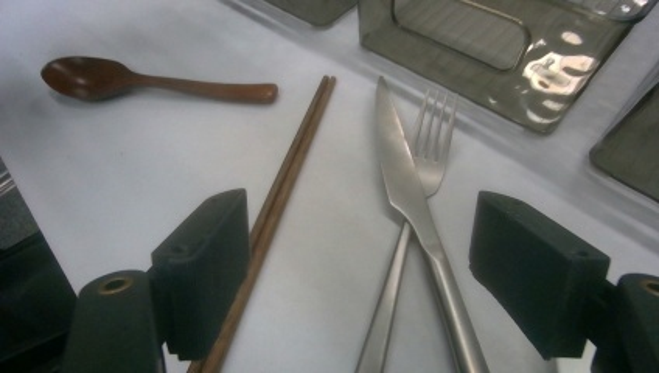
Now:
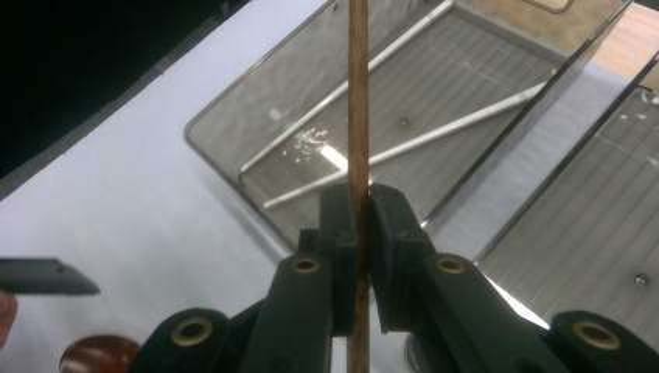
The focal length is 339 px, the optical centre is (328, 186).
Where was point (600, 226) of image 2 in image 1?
out of view
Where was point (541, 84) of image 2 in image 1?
out of view
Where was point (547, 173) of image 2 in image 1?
out of view
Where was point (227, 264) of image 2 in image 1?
[207, 21]
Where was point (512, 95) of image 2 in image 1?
out of view
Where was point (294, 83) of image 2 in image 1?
out of view
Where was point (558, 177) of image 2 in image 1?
out of view
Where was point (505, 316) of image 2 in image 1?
on the gripper
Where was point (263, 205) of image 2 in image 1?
out of view
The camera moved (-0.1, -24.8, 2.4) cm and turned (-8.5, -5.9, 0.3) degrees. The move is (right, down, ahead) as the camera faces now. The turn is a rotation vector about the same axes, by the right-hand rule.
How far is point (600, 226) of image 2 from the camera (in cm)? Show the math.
Same point in image 1: out of view, so can't triangulate
Depth by eye ≈ 21.9 cm
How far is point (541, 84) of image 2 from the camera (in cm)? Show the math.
Same point in image 1: out of view, so can't triangulate
Depth by eye ≈ 25.7 cm
